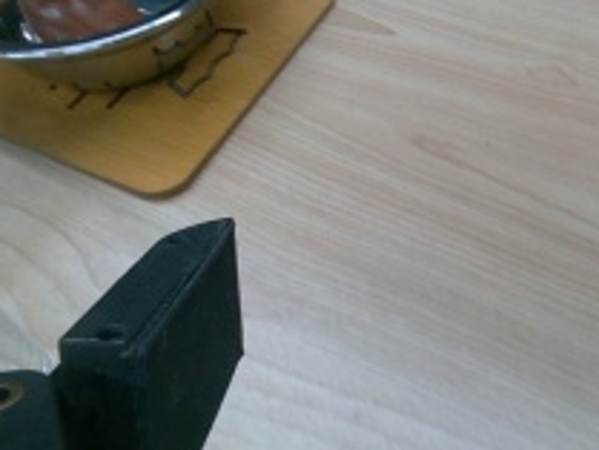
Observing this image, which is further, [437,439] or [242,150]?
[242,150]

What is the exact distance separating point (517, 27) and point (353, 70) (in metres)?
0.078

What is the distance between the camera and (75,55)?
0.734 ft

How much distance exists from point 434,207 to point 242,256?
72 mm

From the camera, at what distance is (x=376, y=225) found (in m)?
0.225

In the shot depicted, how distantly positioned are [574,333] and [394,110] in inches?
4.52

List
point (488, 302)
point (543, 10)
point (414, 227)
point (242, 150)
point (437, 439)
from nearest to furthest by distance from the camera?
point (437, 439) < point (488, 302) < point (414, 227) < point (242, 150) < point (543, 10)

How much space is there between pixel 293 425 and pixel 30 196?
0.139m

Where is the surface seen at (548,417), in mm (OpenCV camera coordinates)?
(75, 58, 179)

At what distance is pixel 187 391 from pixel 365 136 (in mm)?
184

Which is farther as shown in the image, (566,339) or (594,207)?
(594,207)

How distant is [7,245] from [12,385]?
0.191 m

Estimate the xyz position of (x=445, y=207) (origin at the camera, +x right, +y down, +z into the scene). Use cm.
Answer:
(5.4, -0.6, 22.5)

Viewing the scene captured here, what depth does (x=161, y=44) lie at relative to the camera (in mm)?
255

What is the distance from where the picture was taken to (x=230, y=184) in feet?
0.803

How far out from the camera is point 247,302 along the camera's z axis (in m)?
0.216

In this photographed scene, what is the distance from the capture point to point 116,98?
27.3cm

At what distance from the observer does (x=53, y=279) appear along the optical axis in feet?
0.767

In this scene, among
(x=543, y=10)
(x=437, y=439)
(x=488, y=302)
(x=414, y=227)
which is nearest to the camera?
(x=437, y=439)

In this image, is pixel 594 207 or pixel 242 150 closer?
pixel 594 207

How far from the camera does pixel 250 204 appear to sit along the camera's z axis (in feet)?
0.782

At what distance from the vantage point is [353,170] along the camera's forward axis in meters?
0.240

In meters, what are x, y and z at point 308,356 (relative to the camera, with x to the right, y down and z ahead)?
(0.003, 0.042, 0.202)
